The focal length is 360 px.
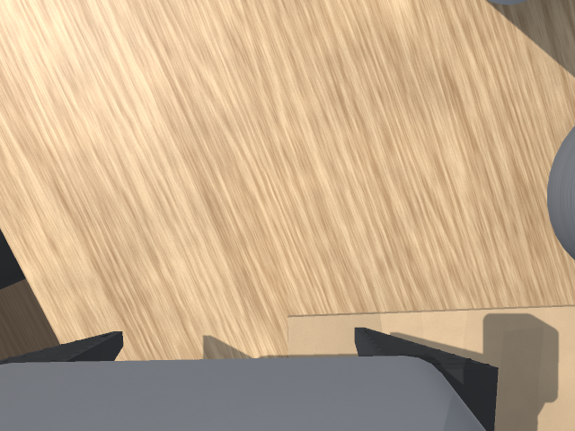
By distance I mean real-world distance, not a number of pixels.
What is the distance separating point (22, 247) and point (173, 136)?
0.108 meters

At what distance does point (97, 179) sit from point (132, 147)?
27mm

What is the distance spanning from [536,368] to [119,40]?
1.057ft

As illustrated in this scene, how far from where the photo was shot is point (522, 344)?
8.96 inches

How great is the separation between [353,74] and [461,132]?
0.241ft

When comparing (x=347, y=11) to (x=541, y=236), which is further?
(x=541, y=236)

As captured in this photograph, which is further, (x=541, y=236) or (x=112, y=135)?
(x=541, y=236)

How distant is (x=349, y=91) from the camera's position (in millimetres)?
206

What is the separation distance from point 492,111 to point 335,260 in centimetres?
12.9

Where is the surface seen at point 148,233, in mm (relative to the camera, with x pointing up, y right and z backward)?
(-10, -81, -208)

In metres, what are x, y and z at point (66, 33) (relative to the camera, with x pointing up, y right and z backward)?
(0.099, -0.120, -0.193)

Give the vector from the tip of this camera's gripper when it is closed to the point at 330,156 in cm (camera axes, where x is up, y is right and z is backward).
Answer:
(9.0, 4.7, -4.8)

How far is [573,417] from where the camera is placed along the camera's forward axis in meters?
0.236

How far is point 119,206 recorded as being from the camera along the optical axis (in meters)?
0.206

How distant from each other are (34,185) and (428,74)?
235mm

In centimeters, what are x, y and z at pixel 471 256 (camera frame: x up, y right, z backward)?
(-2.5, 11.5, -22.2)

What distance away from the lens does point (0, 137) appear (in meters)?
0.197

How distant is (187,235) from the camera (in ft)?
0.688

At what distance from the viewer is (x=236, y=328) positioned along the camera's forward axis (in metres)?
0.218

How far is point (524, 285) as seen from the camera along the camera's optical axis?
0.226m

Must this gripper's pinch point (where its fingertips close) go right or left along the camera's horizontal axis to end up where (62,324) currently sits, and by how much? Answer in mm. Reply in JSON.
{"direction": "left", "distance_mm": 112}

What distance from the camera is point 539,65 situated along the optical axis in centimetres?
21.1

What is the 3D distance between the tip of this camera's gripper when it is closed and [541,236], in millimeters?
196
